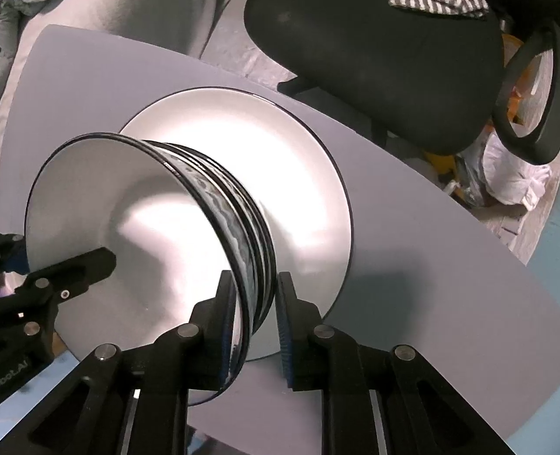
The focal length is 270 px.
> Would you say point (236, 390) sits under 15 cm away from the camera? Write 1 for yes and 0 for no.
0
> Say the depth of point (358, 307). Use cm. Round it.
about 19 cm
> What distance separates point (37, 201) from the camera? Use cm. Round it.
about 8 cm
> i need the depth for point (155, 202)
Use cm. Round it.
about 12 cm
